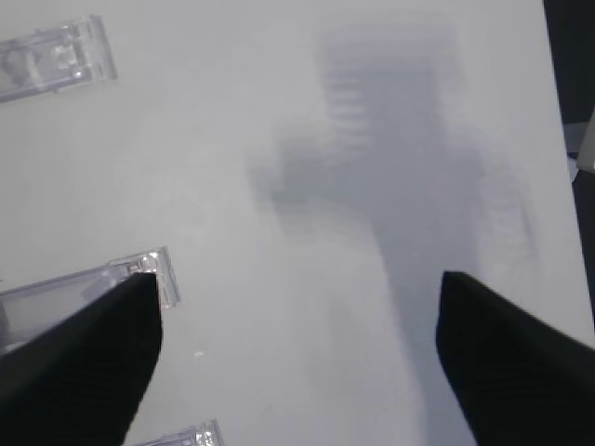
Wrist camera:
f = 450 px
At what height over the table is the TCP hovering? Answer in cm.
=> The drop is 17.4 centimeters.
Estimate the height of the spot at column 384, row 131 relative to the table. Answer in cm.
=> Its height is 0.0 centimeters.
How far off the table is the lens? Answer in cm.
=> The camera is at 29.1 centimeters.
